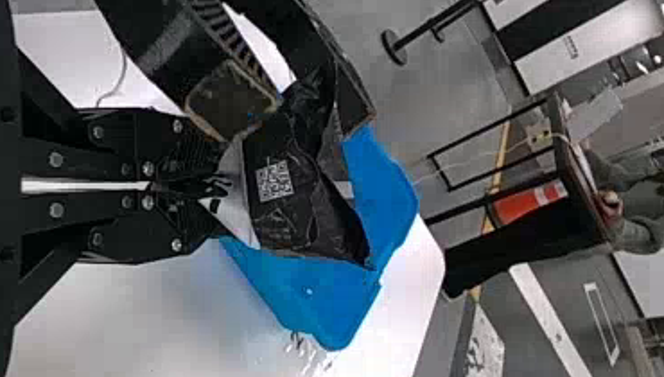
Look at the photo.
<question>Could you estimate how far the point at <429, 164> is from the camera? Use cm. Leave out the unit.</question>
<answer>278.1</answer>
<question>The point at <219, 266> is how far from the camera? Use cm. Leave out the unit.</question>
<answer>39.7</answer>
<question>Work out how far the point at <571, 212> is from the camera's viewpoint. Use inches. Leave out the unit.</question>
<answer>66.5</answer>
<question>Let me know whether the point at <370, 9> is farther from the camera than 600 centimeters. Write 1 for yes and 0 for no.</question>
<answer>0</answer>
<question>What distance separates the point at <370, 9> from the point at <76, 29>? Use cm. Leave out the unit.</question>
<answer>308.8</answer>
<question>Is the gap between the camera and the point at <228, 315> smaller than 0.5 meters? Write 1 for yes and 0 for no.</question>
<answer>1</answer>
